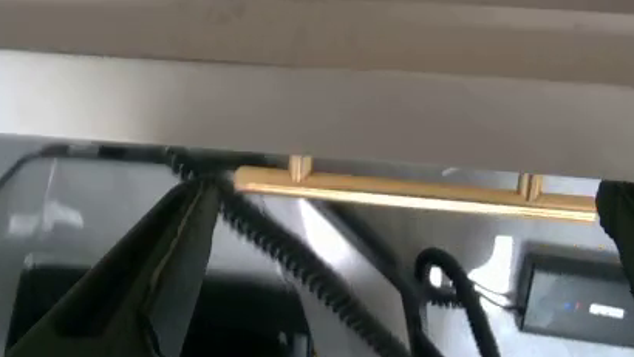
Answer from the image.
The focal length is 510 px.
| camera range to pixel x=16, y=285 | 49 cm. |
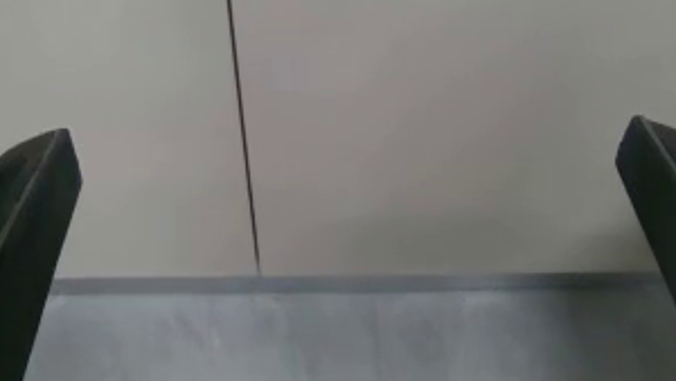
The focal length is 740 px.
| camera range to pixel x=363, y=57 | 55 cm. |
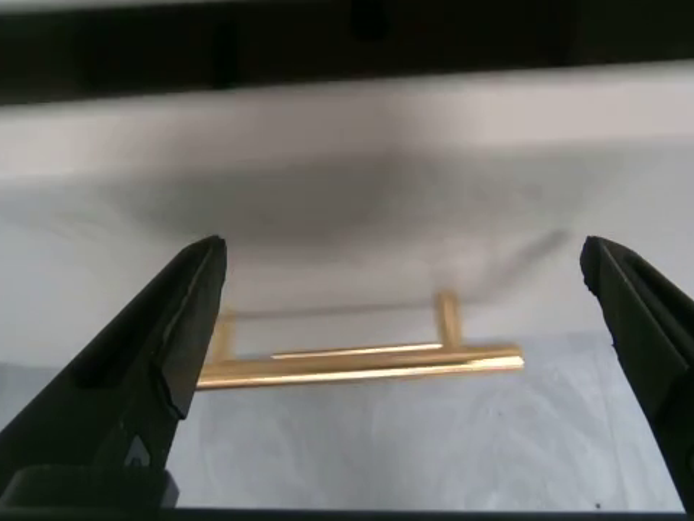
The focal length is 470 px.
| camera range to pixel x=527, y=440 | 59 cm. |
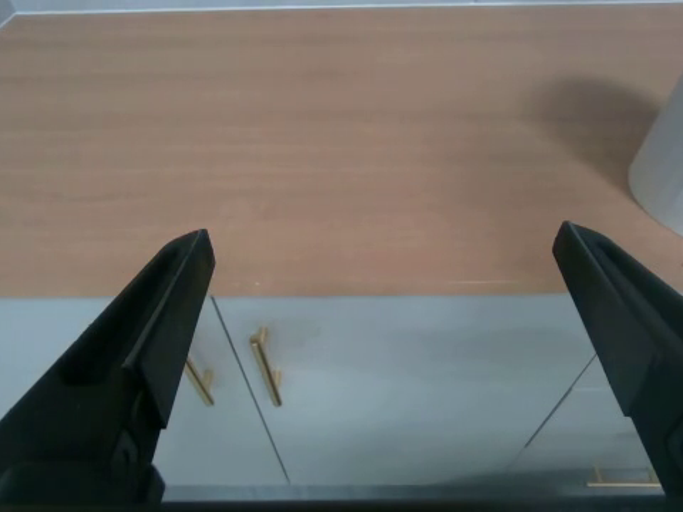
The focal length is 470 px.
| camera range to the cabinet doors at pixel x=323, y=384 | 61 cm. |
